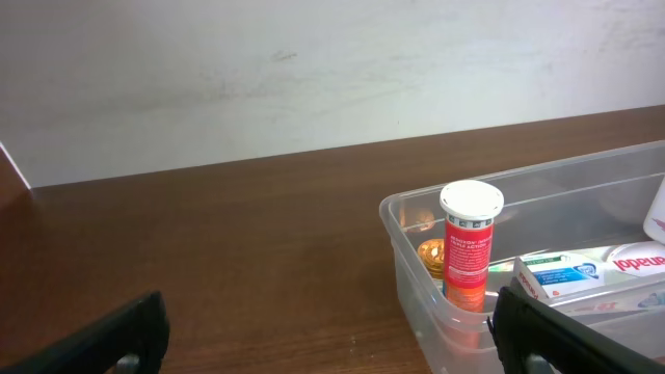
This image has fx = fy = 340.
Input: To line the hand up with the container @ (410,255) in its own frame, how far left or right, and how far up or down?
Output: Aligning the claw with the container @ (410,255) in gripper coordinates takes 2.0 inches right and 2.6 inches down.
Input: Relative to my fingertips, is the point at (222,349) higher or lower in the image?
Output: In the image, the point at (222,349) appears lower than the fingertips.
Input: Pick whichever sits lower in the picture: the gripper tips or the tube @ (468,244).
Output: In the picture, the gripper tips appear lower than the tube @ (468,244).
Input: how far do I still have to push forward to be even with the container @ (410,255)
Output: 4.4 inches.
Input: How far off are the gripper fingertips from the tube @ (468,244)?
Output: The tube @ (468,244) is 5.2 inches away.
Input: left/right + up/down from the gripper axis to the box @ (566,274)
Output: The in-plane displacement from the gripper axis to the box @ (566,274) amounts to 7.7 inches right and 4.5 inches down.
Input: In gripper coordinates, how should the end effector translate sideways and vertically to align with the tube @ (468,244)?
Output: To center the tube @ (468,244) on the tool axis, the gripper moves 3.2 inches right and 1.8 inches down.
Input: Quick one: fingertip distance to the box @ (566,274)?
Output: Close to 10.6 inches.
